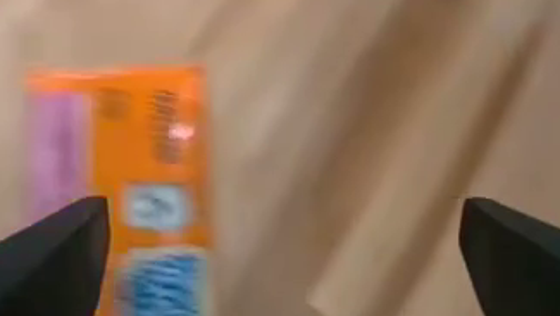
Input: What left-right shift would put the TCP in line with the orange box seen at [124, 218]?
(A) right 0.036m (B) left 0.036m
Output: B
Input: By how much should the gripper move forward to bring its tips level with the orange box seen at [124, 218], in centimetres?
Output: 1.2cm
